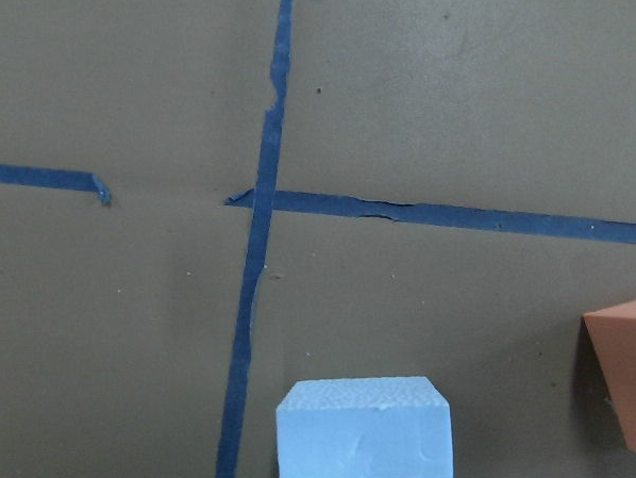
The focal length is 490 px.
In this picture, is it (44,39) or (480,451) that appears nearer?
(480,451)

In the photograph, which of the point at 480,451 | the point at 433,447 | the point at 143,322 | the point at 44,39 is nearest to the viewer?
the point at 433,447

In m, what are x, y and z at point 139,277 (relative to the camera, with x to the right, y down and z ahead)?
(-0.087, 0.019, 0.242)

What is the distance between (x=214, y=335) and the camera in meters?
0.24

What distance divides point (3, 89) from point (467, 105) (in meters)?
0.24

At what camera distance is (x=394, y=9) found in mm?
245

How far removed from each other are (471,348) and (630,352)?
0.06 m

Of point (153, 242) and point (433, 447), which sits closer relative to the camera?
point (433, 447)

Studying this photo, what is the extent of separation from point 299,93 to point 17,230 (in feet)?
0.52

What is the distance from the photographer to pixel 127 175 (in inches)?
9.80

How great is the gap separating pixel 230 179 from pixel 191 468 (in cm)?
13.7

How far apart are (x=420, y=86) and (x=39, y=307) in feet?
0.71

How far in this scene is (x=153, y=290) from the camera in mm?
241

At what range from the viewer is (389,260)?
23.2 centimetres

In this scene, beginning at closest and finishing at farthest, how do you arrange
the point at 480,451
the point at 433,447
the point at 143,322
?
the point at 433,447 < the point at 480,451 < the point at 143,322

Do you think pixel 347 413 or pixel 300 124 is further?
pixel 300 124

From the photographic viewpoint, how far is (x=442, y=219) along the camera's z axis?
23.1 cm

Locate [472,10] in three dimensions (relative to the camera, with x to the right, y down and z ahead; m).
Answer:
(0.077, -0.114, 0.241)

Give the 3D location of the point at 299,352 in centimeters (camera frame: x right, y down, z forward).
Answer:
(-0.9, 5.3, 23.1)

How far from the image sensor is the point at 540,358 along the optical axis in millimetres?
220

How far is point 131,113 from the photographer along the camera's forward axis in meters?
0.25

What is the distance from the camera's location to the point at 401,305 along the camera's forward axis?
229 mm

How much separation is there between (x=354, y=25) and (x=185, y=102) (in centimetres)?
9.4
